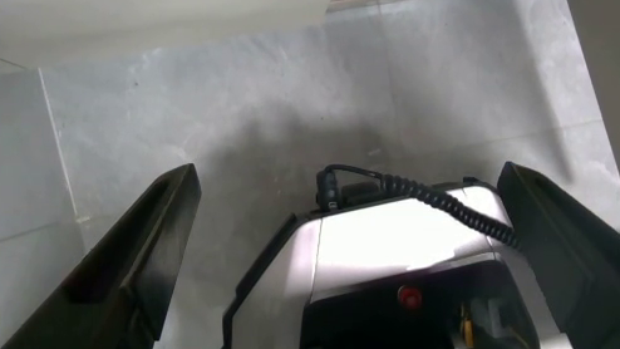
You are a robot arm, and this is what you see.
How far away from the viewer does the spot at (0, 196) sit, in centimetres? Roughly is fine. That's 51 cm.
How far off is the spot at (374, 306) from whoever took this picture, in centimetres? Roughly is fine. Estimated at 48 cm.
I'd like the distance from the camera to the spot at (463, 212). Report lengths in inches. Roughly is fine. Around 19 in.
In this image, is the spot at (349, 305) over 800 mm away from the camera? No.
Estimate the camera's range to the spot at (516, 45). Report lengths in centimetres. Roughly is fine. 73 cm, roughly.
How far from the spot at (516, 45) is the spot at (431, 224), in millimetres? About 450 mm, straight-line.
